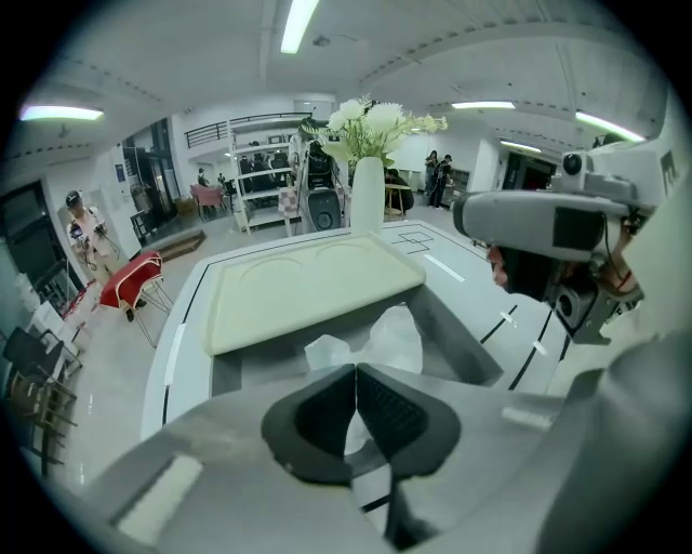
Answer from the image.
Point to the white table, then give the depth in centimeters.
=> (439, 248), 40.5cm
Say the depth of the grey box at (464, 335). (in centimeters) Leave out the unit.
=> 14.3
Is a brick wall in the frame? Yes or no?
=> No
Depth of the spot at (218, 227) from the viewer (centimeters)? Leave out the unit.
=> 277.1
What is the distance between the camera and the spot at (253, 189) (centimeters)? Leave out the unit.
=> 255.7
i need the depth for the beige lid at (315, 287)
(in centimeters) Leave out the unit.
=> 16.3
